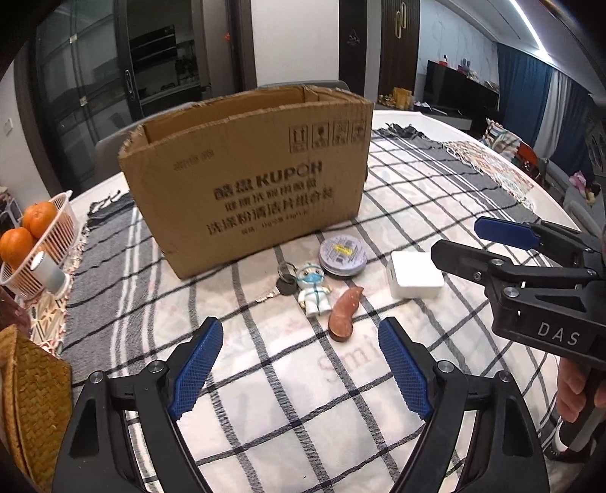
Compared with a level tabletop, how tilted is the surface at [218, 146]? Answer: 90 degrees
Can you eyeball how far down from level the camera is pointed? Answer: 47 degrees
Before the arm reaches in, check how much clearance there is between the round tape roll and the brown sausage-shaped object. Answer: 1.4 centimetres
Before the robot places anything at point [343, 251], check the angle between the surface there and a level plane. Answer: 2 degrees
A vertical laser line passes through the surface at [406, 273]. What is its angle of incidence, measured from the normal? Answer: 2 degrees
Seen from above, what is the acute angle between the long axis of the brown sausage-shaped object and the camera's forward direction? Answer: 21 degrees
